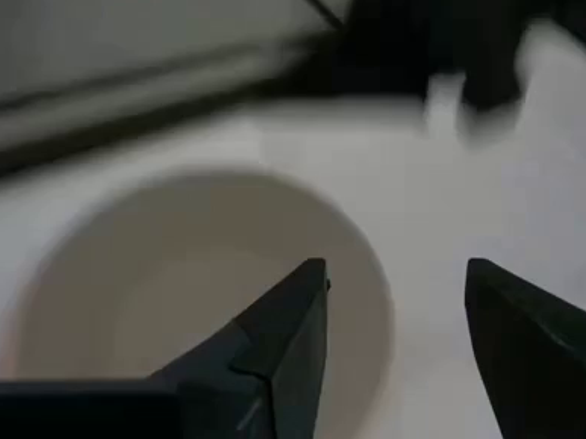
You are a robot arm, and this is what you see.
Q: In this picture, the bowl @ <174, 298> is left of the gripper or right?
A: Left
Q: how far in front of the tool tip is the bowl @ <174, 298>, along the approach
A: 136 mm
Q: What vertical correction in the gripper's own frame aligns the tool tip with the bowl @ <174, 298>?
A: Down by 87 mm
